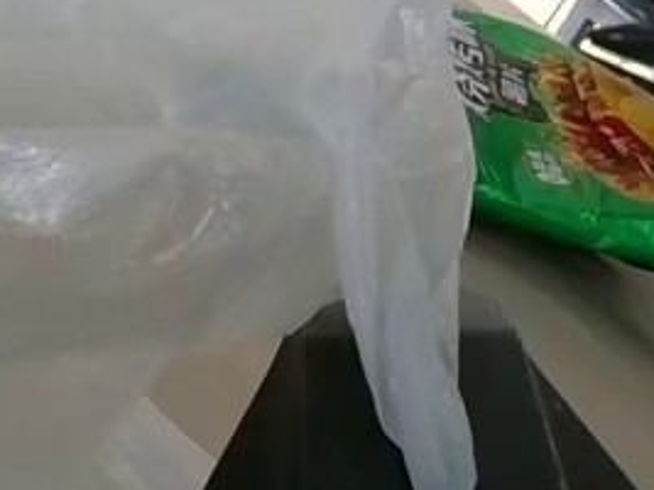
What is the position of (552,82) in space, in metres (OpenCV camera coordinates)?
(0.085, -0.062, 0.367)

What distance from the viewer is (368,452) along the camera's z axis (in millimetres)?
65

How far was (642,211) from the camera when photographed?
34.0cm

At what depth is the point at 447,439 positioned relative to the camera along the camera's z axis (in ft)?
0.215

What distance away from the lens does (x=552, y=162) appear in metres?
0.341

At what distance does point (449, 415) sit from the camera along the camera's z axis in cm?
6.7

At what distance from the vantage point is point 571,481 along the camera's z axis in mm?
64

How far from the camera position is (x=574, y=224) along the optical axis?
33.4 cm

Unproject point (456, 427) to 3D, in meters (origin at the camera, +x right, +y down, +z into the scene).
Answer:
(0.009, 0.012, 0.066)

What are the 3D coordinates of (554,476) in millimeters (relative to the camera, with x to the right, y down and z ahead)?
(15, 15, 64)

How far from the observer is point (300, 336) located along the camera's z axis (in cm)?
7.3

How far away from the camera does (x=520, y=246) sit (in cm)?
34.0
